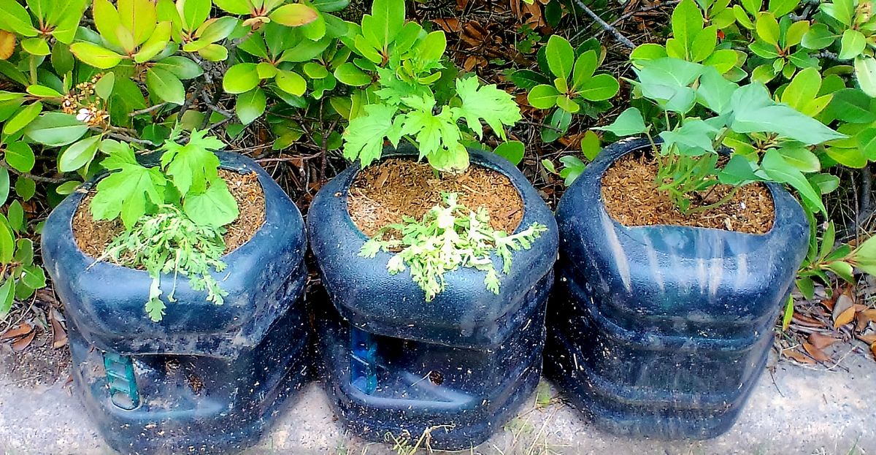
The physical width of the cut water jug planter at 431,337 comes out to 12 in.
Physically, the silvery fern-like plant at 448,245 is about 8 in in length.
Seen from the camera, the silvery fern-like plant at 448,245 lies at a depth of 45 in.
